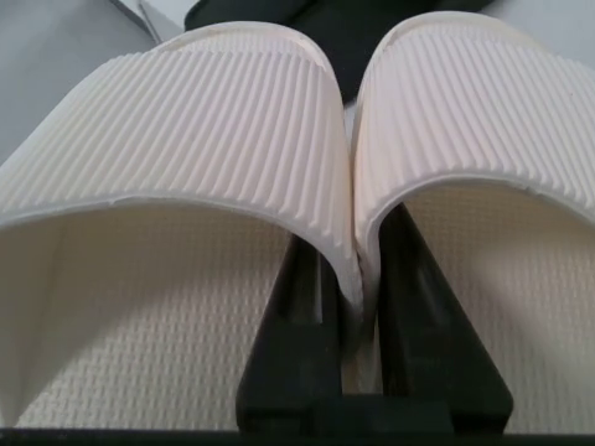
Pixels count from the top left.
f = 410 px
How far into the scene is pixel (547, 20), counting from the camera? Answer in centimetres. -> around 26.4 centimeters
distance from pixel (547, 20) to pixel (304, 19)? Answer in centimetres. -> around 16.7 centimeters
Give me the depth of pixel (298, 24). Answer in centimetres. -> around 28.7 centimeters
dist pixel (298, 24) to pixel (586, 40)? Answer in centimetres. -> around 19.4 centimeters
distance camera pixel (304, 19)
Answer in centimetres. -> around 28.4 centimeters
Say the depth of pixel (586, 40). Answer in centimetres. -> around 25.2 centimeters
